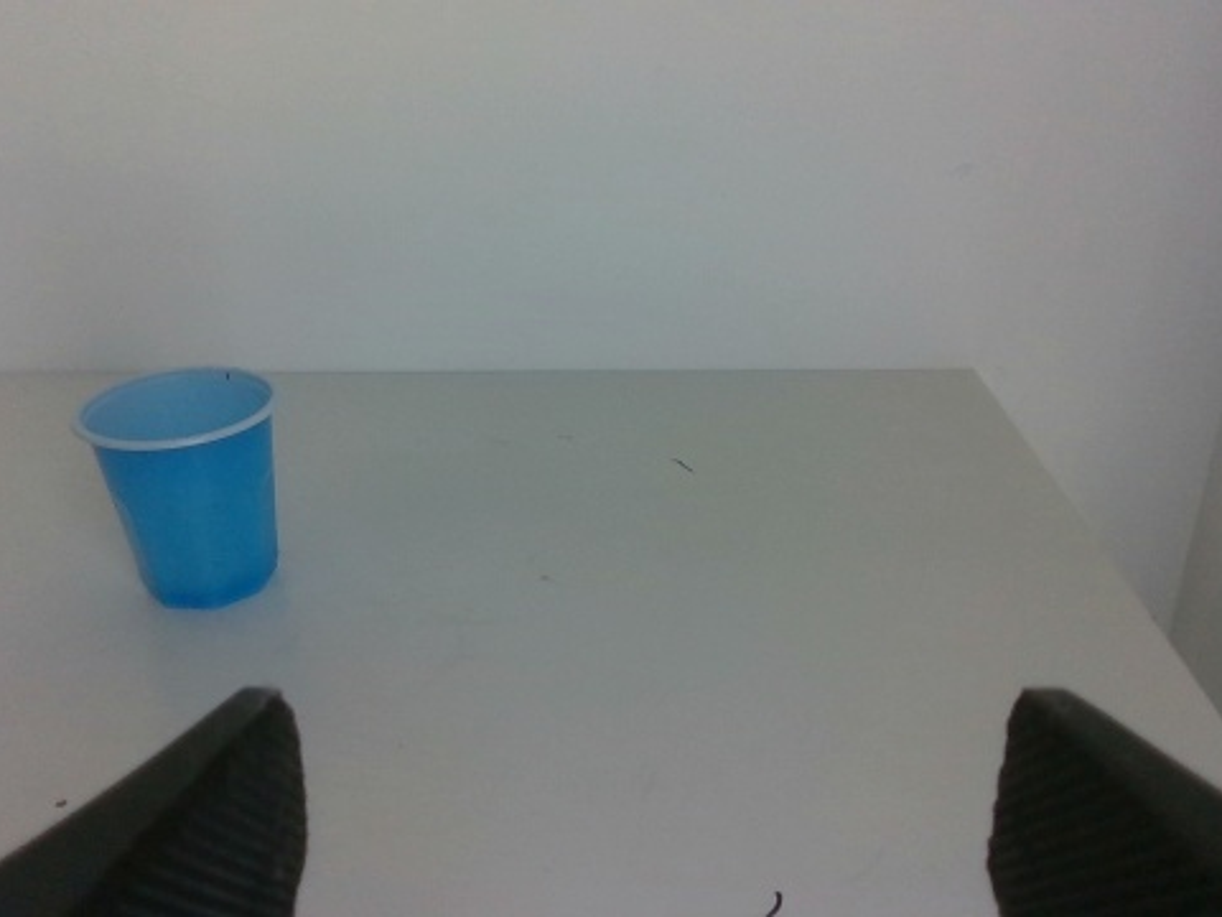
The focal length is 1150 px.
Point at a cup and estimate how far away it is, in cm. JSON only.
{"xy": [207, 457], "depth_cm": 40.5}
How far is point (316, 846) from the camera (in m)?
0.33
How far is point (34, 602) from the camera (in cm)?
44.7
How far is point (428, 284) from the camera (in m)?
0.63
